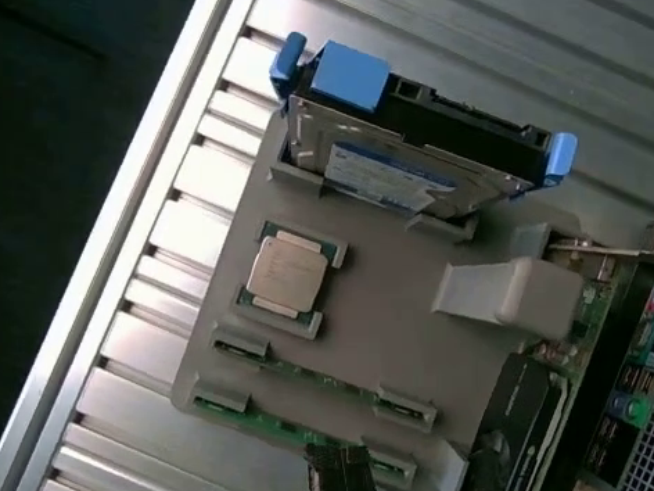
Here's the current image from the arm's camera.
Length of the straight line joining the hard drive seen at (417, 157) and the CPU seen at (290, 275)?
5.4 in.
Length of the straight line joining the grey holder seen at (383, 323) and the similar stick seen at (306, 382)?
2.4 in.
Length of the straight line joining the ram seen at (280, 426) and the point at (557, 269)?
7.6 in.
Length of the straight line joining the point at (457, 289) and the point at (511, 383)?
2.4 in.
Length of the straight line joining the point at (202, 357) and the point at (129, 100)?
40.1 in.
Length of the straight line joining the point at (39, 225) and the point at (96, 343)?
38.1 in.
